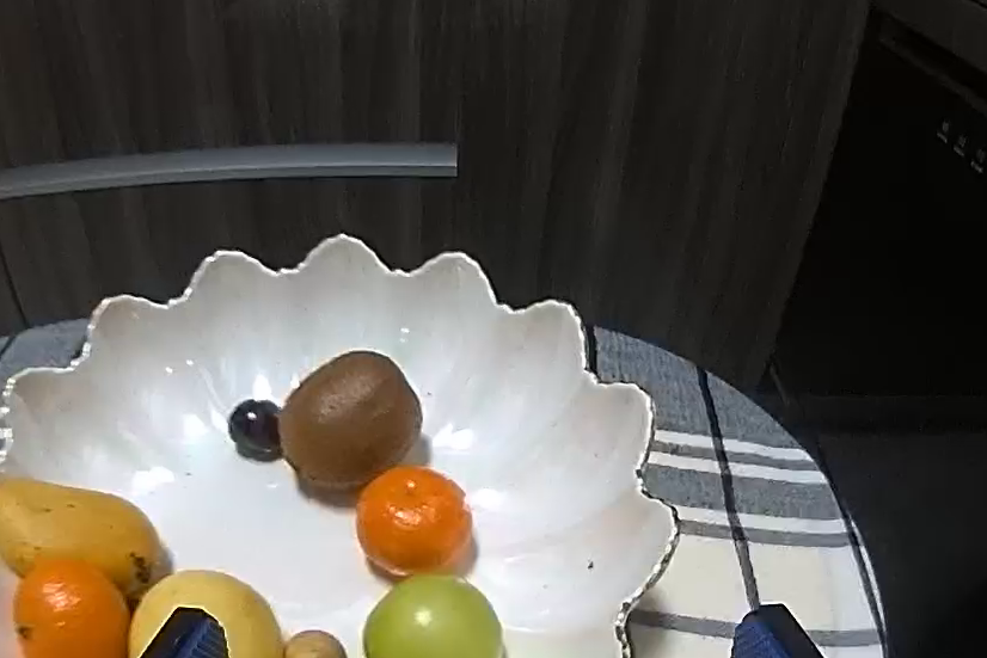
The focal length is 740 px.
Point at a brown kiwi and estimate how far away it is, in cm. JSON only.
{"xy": [350, 417], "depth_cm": 30.7}
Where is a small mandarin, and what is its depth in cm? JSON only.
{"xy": [410, 515], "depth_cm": 28.3}
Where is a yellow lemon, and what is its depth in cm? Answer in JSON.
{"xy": [244, 616], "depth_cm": 23.6}
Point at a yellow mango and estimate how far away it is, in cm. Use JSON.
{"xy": [32, 520], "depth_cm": 25.2}
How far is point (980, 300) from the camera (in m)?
0.474
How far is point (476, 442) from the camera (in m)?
0.348
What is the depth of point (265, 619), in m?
0.244
